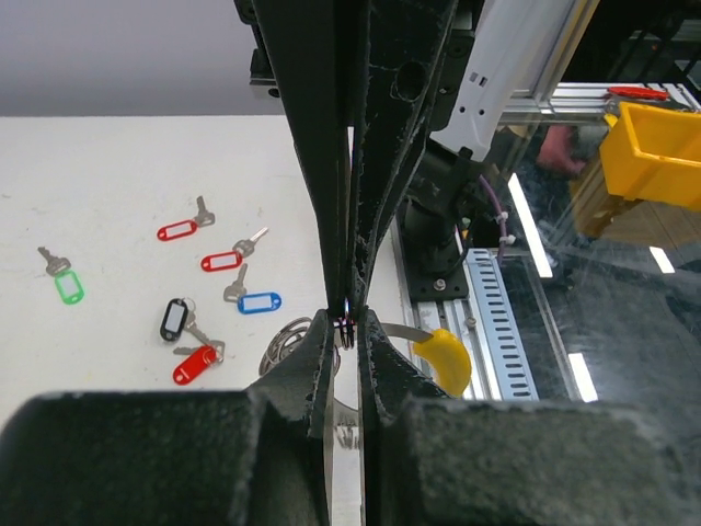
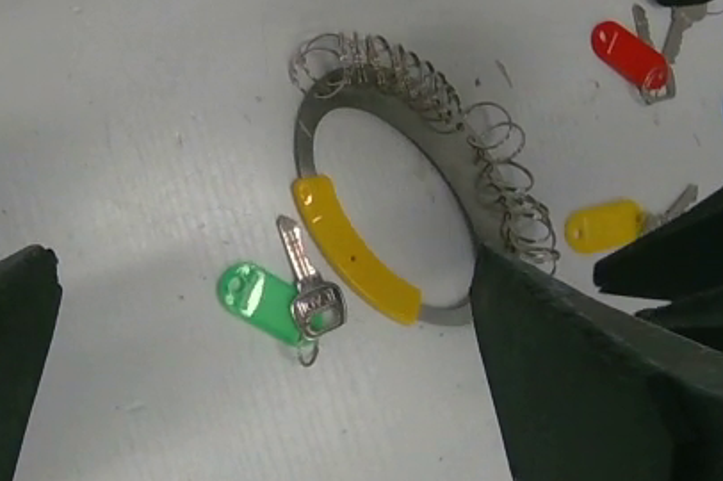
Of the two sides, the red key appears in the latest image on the right.
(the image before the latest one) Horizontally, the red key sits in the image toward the left.
